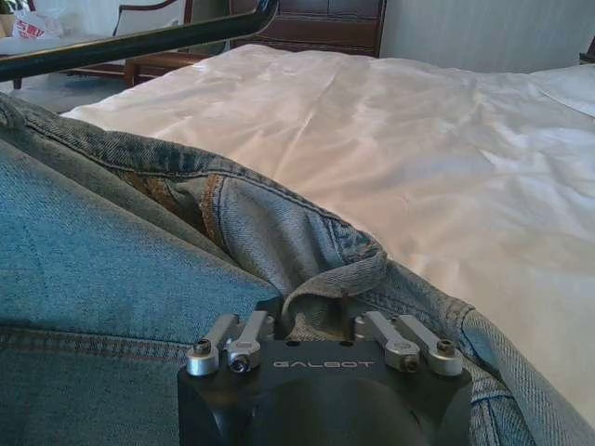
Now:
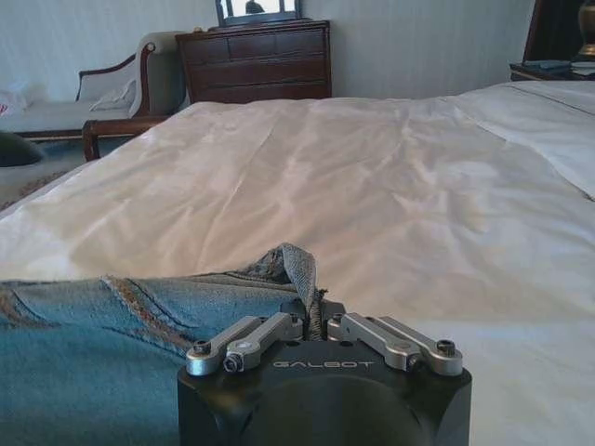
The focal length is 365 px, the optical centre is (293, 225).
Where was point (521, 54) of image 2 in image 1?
[586, 47]
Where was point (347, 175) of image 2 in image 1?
[426, 125]
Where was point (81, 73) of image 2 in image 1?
[121, 7]
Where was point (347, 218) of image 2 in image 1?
[435, 164]
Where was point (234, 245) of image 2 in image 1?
[313, 173]
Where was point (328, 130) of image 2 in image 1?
[395, 85]
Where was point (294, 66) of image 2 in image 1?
[344, 28]
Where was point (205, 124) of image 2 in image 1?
[261, 63]
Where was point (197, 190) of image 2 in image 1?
[264, 117]
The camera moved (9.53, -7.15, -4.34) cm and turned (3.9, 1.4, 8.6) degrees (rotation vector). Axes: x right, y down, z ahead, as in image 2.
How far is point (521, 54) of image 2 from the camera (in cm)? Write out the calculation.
Match in image 1: (586, 47)
Lens distortion: small
Without the rotation = (586, 47) rotated by (-3.9, -1.4, -8.6) degrees = (536, 41)
Shift in x = 536 − 521 = 15 px
Pixels from centre = 536 − 293 = 243 px
Depth = (focal length × move right − pixels from centre × move ahead) / shift = (365 × 9.53 − 243 × (-4.34)) / 15 = (3478.45 − (-1054.62)) / 15 = 4533.07 / 15 = 302.2 cm
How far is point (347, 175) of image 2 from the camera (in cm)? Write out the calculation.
Match in image 1: (426, 125)
Lens distortion: small
Without the rotation = (426, 125) rotated by (-3.9, -1.4, -8.6) degrees = (400, 134)
Shift in x = 400 − 347 = 53 px
Pixels from centre = 400 − 293 = 107 px
Depth = (focal length × move right − pixels from centre × move ahead) / shift = (365 × 9.53 − 107 × (-4.34)) / 53 = (3478.45 − (-464.38)) / 53 = 3942.83 / 53 = 74.4 cm
